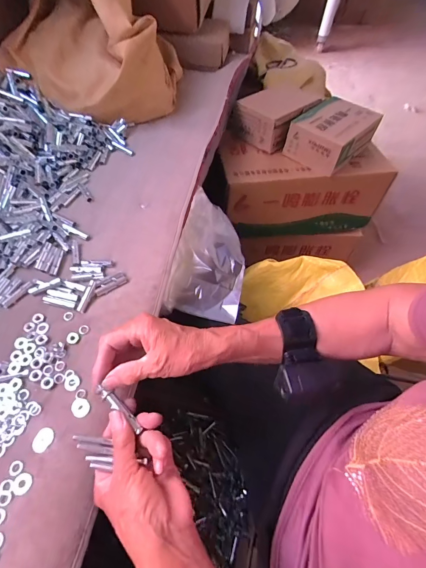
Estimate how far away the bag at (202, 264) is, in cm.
53.5
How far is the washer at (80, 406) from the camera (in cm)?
34.3
